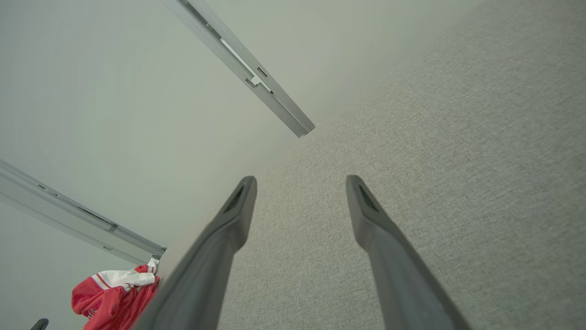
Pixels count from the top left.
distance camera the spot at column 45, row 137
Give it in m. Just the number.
0.824

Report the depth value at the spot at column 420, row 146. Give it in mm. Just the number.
235

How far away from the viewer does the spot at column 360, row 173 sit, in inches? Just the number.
10.6

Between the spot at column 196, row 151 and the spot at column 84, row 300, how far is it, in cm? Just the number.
54.1

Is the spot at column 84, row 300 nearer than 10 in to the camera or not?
No.

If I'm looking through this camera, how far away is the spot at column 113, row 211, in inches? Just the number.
41.6

